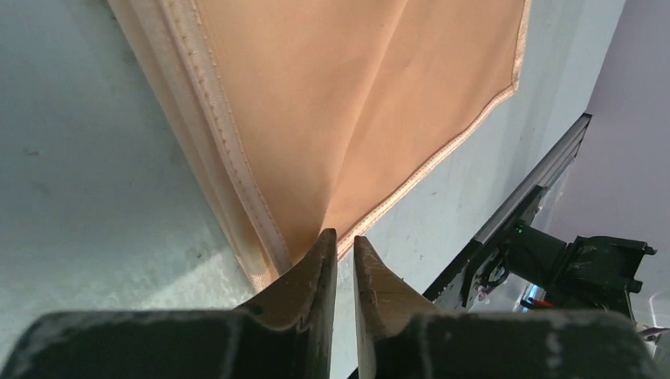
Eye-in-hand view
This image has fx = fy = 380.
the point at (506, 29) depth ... 23.5 cm
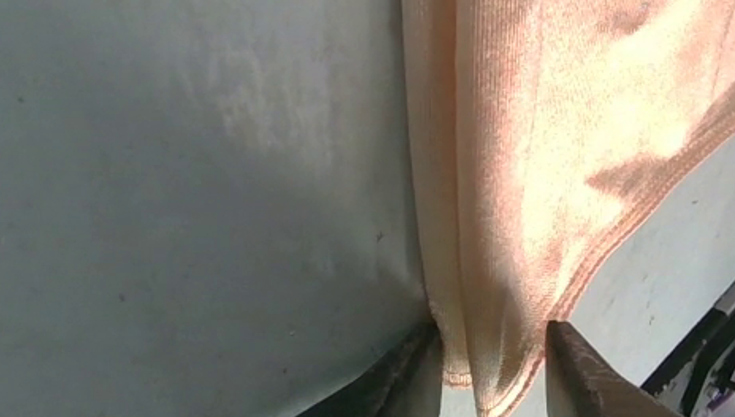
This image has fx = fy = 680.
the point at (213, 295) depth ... 10.3 cm
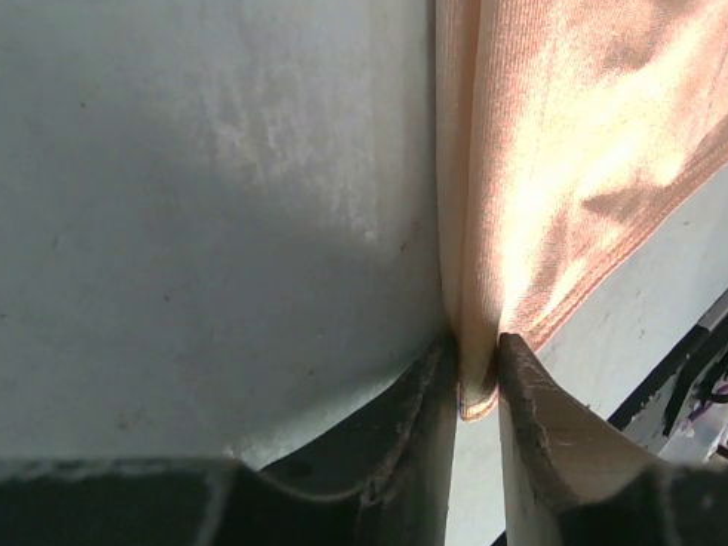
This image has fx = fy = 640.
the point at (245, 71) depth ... 8.2 cm
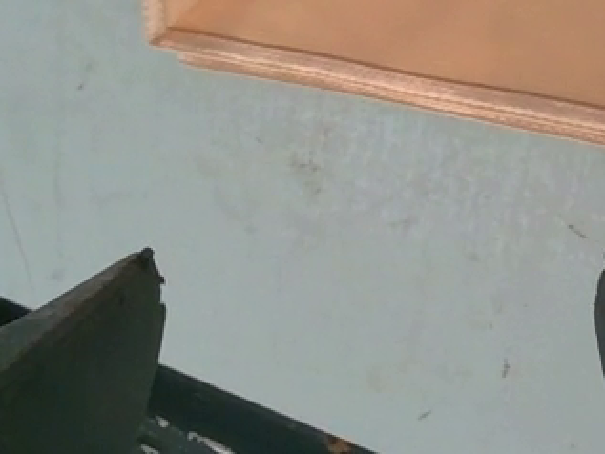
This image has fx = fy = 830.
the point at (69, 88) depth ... 32.7 cm
